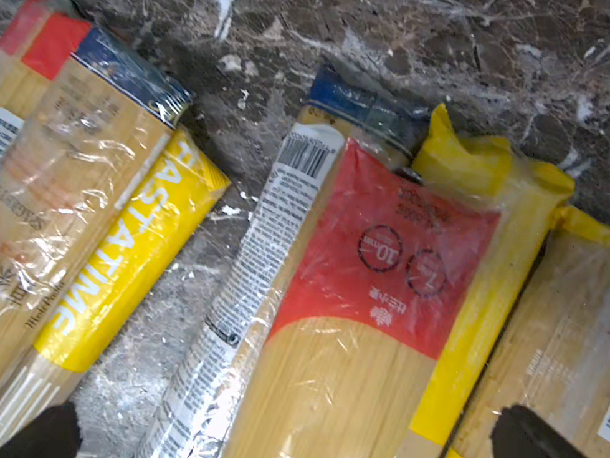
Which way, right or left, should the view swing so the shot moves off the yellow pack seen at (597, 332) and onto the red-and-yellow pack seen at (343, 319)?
left
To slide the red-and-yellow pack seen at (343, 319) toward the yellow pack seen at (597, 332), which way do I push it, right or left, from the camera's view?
right
